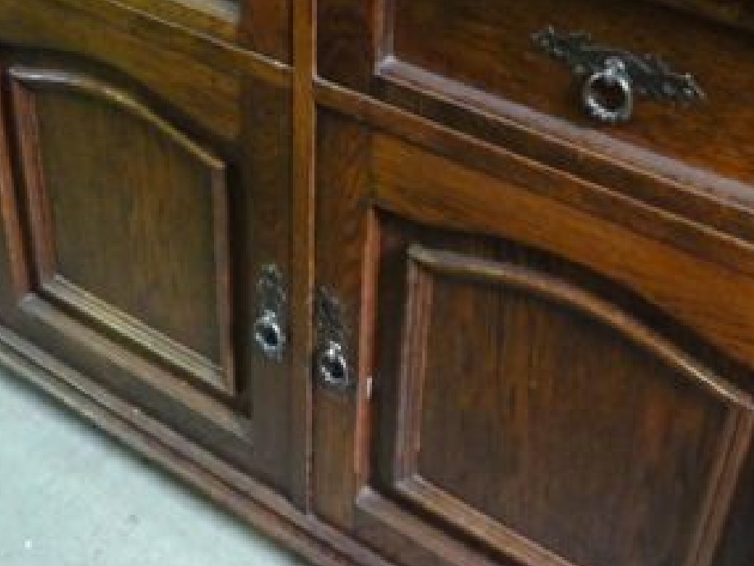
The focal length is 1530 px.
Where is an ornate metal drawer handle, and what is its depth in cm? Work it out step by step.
Pixel: (616, 76)
Endpoints: (533, 44), (700, 101)
Span in the image = sqrt((700 - 533)^2 + (101 - 44)^2) = 176 px
True span: about 11.3 cm
Depth = focal length * true span / span in the image = 1530 * 11.3 / 176 = 98.2 cm
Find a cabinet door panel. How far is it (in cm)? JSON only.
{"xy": [592, 435], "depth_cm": 113.0}
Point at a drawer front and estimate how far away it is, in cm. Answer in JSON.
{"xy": [668, 91], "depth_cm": 95.8}
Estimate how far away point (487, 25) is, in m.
1.019
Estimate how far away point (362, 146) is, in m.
1.120
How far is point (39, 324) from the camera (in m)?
1.532
